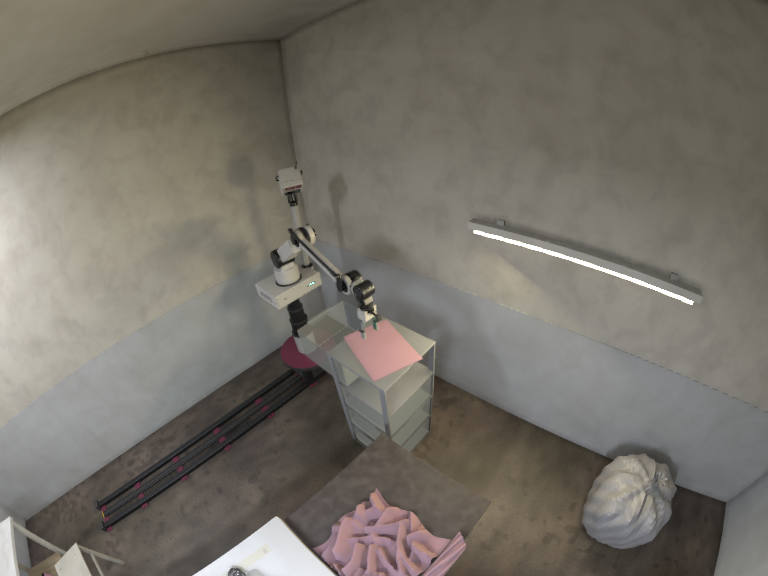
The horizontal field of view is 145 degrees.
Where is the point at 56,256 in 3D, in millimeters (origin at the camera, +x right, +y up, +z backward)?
(-2062, 198, -1095)

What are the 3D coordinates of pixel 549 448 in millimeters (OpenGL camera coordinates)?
(1142, -1108, -1674)

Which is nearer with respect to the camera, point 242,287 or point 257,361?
point 242,287

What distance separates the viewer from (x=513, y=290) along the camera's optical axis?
1.555m

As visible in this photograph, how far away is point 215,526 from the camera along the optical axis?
1323 millimetres

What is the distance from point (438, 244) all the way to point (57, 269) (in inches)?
98.14

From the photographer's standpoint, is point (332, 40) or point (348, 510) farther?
point (332, 40)

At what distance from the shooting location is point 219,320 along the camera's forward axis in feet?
7.327

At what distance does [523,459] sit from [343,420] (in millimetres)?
1315

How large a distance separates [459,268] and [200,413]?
2.381 metres

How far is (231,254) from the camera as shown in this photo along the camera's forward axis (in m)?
2.162

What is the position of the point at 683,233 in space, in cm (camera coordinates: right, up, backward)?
(123.3, 22.4, -79.8)

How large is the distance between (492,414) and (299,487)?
1.447 meters

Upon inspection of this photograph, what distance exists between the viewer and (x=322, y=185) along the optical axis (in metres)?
2.246

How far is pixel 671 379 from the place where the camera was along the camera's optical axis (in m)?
1.025

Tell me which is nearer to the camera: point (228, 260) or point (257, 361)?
point (228, 260)

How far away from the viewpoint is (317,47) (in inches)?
62.30

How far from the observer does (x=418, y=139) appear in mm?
1507

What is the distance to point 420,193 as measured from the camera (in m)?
1.681

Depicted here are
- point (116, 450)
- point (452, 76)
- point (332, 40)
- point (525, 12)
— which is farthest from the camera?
point (116, 450)

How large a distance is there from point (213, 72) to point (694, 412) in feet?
12.149

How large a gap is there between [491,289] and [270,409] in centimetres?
184.4

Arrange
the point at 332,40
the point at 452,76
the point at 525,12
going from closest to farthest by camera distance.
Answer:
the point at 525,12 → the point at 452,76 → the point at 332,40
